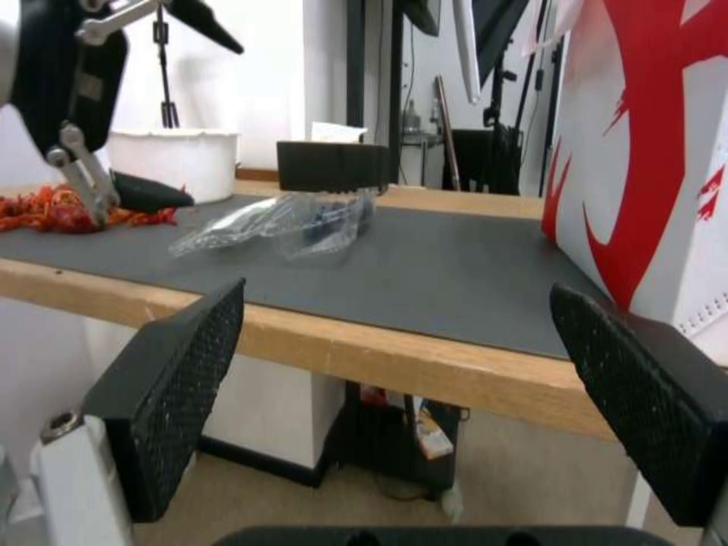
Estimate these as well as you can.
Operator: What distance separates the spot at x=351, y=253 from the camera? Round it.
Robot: About 40 centimeters
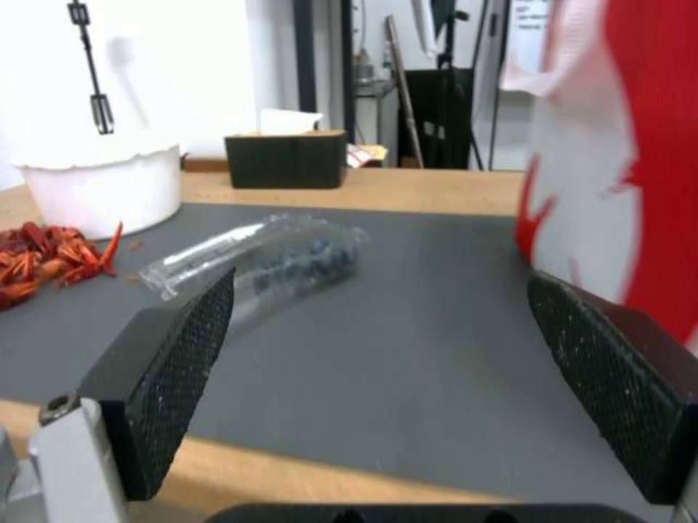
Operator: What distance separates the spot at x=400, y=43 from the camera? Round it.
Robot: About 264 centimeters
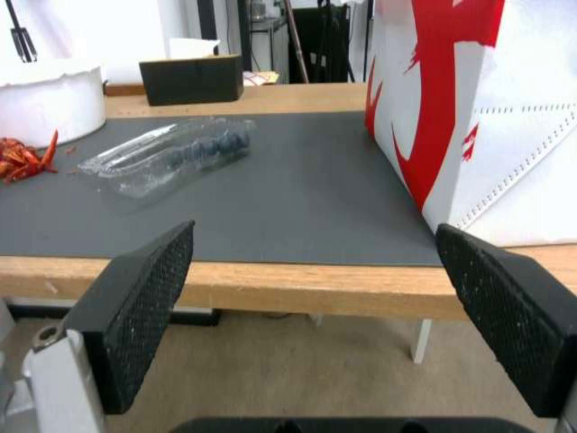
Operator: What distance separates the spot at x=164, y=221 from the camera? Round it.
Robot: About 32 centimeters
